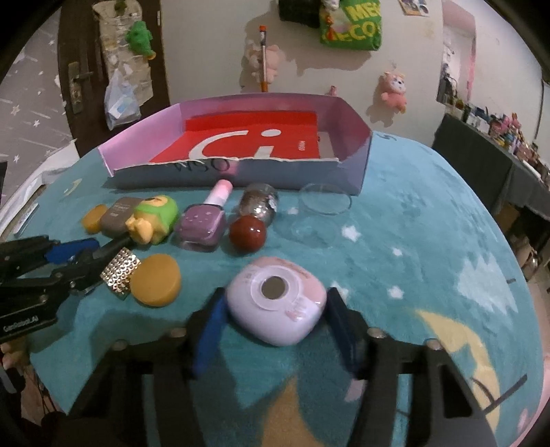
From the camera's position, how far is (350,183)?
0.184 metres

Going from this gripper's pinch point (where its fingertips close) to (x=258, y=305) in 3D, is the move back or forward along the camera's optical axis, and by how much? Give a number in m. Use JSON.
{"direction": "back", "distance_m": 0.030}

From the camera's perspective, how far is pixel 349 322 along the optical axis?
8.3 centimetres

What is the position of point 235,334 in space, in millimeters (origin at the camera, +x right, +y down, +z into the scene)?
(-22, 54, 109)

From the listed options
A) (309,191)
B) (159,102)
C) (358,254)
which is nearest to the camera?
(358,254)

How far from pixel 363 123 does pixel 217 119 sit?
0.915 feet

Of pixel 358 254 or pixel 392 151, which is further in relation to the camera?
pixel 392 151

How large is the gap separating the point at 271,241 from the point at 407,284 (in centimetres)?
10.6

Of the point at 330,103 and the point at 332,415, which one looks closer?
the point at 332,415

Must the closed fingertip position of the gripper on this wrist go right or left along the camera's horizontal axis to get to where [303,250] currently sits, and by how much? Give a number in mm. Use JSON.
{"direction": "right", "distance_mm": 19}

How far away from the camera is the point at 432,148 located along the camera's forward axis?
1035 mm

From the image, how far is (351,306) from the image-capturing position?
119 millimetres

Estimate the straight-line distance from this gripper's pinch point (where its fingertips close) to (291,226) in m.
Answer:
0.062

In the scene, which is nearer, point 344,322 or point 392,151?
point 344,322

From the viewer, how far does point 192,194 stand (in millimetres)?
204

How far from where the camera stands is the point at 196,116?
0.343m

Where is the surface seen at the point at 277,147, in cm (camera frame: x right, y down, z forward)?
(0.3, -12.8, 27.7)

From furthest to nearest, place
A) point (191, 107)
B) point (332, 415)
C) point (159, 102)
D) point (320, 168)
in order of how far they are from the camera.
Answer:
point (159, 102), point (191, 107), point (320, 168), point (332, 415)

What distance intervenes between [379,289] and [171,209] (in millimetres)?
165

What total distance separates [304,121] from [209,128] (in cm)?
17.8

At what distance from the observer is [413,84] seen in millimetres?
792

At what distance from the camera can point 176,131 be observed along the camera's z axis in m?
0.343

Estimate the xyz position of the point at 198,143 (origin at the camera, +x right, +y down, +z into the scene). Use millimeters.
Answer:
(-128, -159, 310)

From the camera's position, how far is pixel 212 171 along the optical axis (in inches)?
7.42

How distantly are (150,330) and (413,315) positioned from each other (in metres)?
0.169

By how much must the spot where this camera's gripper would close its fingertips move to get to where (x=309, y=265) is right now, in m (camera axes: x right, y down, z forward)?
(0.022, -0.018, 0.012)

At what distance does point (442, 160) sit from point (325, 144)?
9.85 inches
